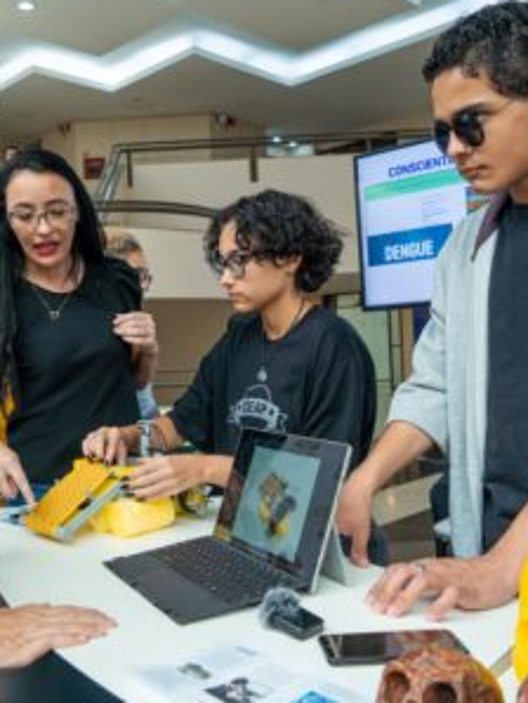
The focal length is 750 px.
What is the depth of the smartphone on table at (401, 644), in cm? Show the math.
Edges: (322, 650), (462, 643)
Physical size ≈ 17.2 cm
Size in pixels = √((462 - 322)² + (650 - 643)²) = 140 px
Depth = focal length · physical size / size in pixels = 750 · 17.2 / 140 = 92.1 cm
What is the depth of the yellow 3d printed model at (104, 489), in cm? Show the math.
Edges: (23, 520), (177, 506)
Physical size ≈ 31.3 cm
Size in pixels = √((177 - 23)² + (520 - 506)²) = 155 px
Depth = focal length · physical size / size in pixels = 750 · 31.3 / 155 = 151.5 cm
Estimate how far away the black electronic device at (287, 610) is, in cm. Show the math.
Edges: (260, 602), (324, 627)
Physical size ≈ 9.2 cm
Size in pixels = √((324 - 260)² + (627 - 602)²) = 69 px
Depth = focal length · physical size / size in pixels = 750 · 9.2 / 69 = 100.0 cm
